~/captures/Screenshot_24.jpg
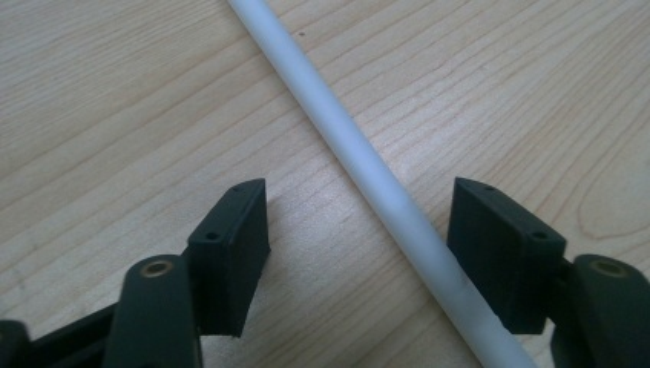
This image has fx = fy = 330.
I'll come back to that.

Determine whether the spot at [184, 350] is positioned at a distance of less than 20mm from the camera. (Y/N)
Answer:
N
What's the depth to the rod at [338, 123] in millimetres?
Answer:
around 117mm
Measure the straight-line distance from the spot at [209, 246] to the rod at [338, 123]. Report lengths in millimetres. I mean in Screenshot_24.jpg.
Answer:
around 67mm
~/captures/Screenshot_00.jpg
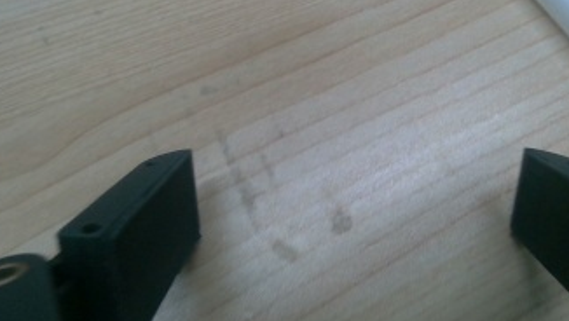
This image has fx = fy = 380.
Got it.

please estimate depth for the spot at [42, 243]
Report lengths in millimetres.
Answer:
around 111mm
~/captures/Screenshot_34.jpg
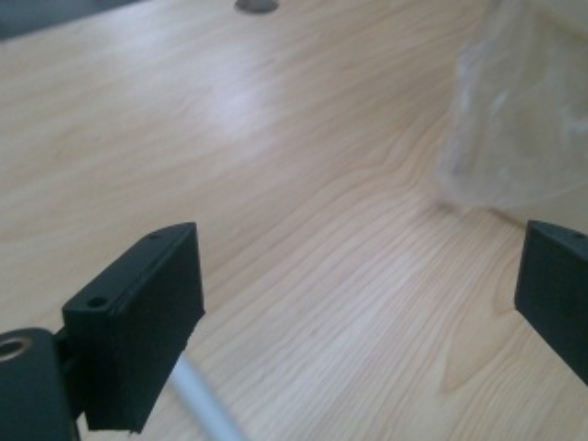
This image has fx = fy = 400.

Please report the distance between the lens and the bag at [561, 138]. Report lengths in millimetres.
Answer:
around 194mm
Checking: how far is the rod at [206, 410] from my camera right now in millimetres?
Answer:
around 187mm
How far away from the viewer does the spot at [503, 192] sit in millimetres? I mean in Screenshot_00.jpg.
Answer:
around 103mm
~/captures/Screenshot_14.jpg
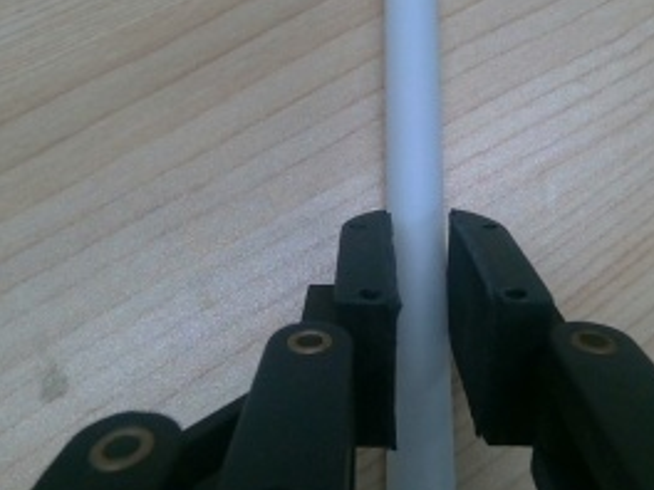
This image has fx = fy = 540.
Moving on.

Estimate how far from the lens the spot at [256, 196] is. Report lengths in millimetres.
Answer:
around 122mm
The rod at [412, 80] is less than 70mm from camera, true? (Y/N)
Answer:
N
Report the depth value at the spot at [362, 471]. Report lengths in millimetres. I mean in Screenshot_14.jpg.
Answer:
around 90mm
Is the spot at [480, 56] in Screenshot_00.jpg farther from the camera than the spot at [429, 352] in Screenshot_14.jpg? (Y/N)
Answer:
Y
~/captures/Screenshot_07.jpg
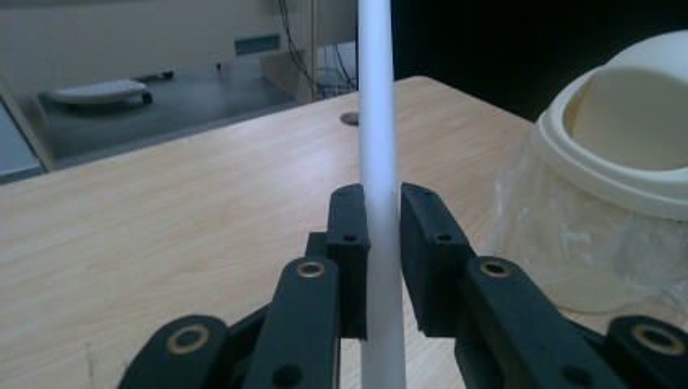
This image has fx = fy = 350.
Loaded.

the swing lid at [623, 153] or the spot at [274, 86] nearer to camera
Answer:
the swing lid at [623, 153]
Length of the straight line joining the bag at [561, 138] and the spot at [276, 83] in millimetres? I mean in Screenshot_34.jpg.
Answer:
around 233mm
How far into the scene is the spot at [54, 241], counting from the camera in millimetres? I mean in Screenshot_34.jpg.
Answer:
around 246mm
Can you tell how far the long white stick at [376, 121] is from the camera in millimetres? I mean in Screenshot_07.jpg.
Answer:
around 108mm
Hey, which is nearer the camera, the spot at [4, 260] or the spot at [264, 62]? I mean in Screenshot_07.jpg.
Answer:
the spot at [4, 260]
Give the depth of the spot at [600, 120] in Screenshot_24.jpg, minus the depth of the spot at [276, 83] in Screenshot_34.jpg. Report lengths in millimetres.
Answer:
-229mm
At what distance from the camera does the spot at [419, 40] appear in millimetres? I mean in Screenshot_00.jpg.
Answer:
around 123mm
